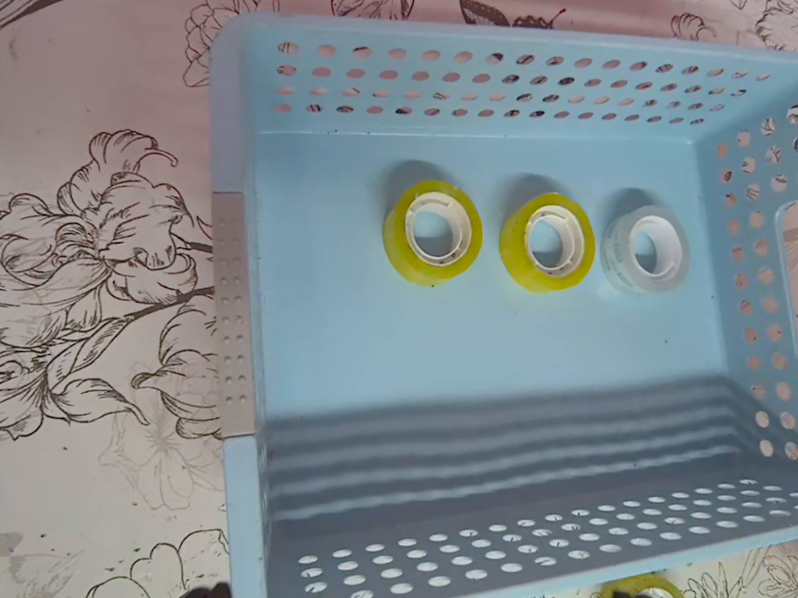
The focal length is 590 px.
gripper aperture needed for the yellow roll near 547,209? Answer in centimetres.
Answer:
5.0 centimetres
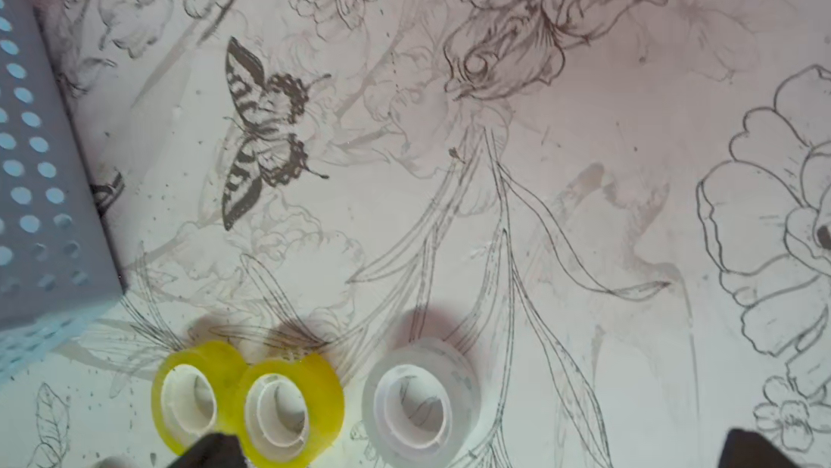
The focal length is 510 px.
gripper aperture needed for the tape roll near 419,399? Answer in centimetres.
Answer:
4.8 centimetres
